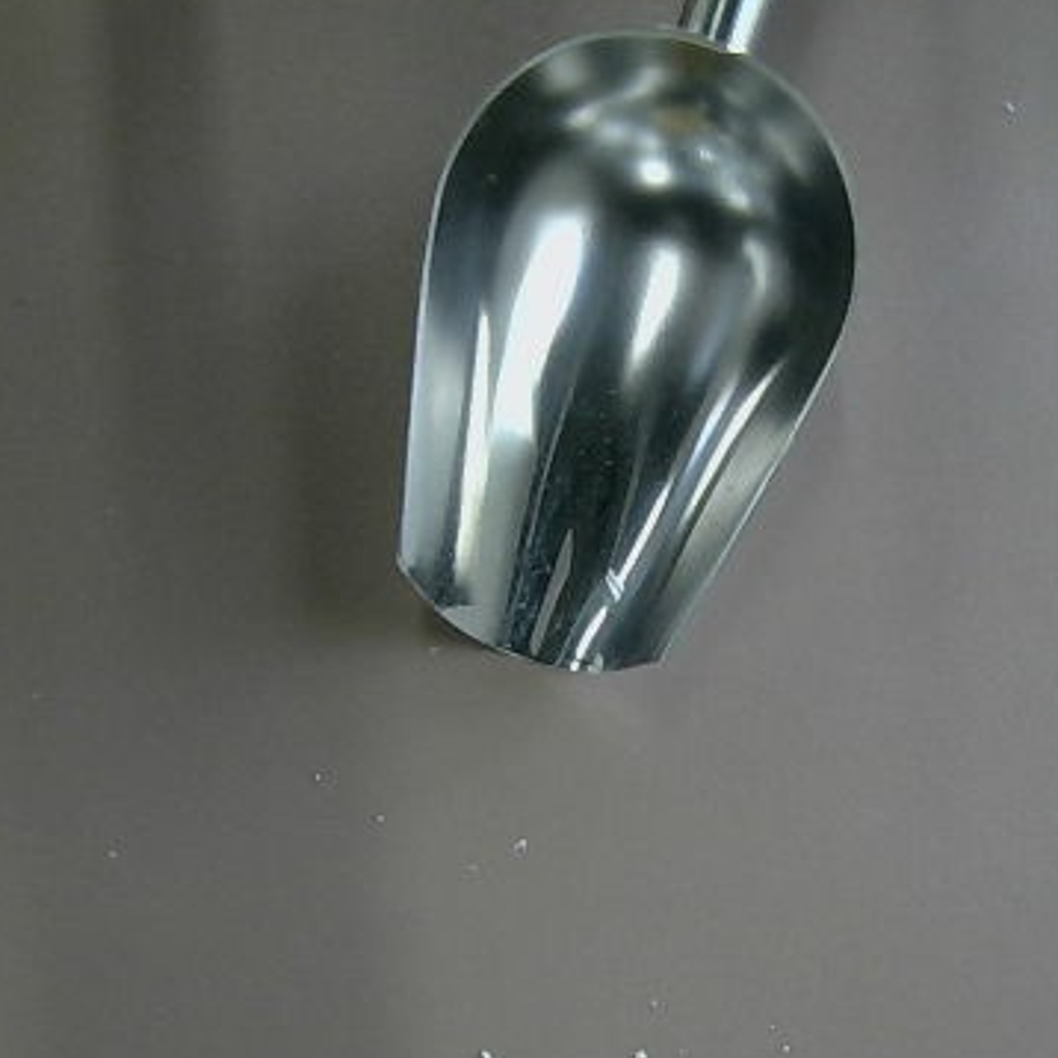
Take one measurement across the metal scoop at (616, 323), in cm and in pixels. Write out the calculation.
Physical size ≈ 9.4 cm
Edges: (421, 304), (833, 344)
Apparent size = √((833 - 421)² + (344 - 304)²) = 414 px
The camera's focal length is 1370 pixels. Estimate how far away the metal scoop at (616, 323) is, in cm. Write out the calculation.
Distance = focal length × physical size / apparent size = 1370 × 9.4 / 414 = 31.1 cm
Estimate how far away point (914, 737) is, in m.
0.354
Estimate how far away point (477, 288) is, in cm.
30.8
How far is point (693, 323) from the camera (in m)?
0.319
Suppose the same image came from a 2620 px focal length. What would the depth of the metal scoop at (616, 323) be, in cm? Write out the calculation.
Distance = focal length × physical size / apparent size = 2620 × 9.4 / 414 = 59.5 cm
